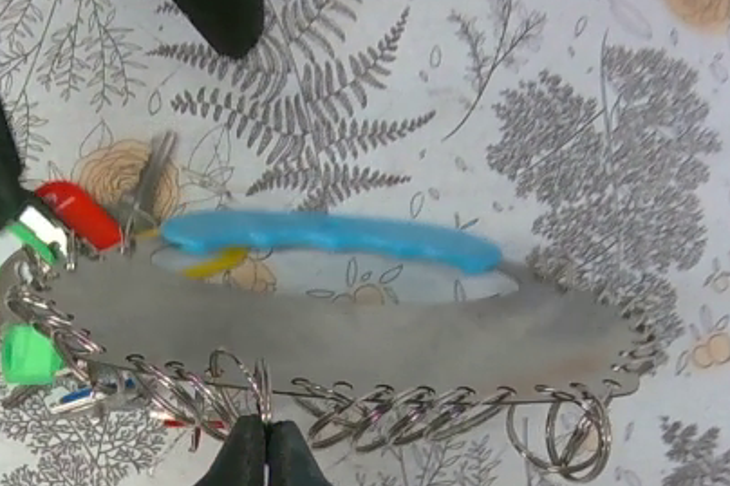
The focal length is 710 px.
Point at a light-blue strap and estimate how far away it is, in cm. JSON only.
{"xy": [199, 232], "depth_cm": 25.1}
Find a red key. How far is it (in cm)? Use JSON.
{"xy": [67, 197], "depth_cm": 25.1}
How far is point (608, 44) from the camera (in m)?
0.27
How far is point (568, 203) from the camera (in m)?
0.27
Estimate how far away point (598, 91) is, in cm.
27.0
